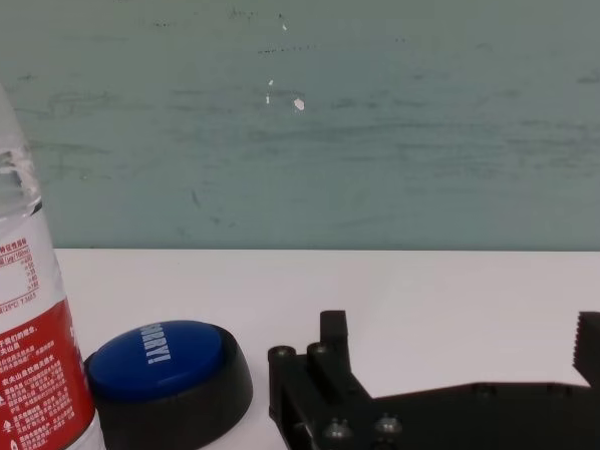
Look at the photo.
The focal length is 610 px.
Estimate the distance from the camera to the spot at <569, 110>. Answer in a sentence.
The camera is separated from the spot at <569, 110> by 43.2 cm.

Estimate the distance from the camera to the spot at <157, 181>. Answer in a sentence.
The camera is separated from the spot at <157, 181> by 54.9 cm.

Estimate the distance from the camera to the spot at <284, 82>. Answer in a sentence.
The camera is separated from the spot at <284, 82> by 48.4 cm.

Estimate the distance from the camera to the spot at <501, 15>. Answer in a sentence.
The camera is separated from the spot at <501, 15> by 42.3 cm.

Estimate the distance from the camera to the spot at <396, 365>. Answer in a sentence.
The camera is separated from the spot at <396, 365> by 33.7 cm.

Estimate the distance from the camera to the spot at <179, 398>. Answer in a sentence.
The camera is separated from the spot at <179, 398> by 27.5 cm.

